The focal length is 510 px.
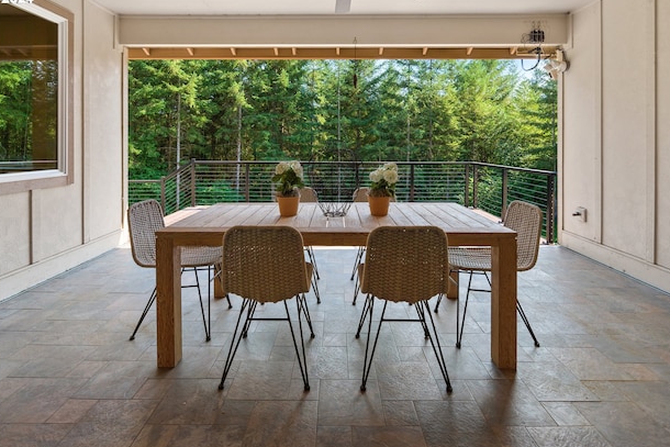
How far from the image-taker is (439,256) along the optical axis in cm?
222

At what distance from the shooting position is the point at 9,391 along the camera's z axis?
87.6 inches

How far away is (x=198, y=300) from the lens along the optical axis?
3.77m

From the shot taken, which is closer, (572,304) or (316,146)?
(572,304)

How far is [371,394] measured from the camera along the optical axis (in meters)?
2.20

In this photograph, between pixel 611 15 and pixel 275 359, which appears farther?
pixel 611 15

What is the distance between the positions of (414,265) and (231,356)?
103 centimetres

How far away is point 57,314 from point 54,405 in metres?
1.43

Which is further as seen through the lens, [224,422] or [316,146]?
[316,146]

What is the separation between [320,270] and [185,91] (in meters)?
10.1

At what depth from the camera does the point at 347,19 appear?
18.8ft

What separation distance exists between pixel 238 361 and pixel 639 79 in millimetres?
3961

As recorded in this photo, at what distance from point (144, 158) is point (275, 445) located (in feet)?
44.1

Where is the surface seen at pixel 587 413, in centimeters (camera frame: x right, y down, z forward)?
(99, 75, 202)

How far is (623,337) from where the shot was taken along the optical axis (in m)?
2.89

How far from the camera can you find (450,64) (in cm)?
1426

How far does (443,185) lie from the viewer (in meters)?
8.55

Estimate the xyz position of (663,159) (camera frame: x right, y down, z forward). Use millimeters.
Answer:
(2561, -496, 3984)

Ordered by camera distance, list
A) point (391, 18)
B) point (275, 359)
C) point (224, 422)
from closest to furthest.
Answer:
point (224, 422)
point (275, 359)
point (391, 18)

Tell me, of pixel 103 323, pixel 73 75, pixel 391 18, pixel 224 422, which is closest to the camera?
pixel 224 422

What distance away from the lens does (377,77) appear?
1397 cm

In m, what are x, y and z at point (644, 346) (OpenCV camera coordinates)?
(1.67, 0.66, 2.76)

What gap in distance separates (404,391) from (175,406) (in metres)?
0.97
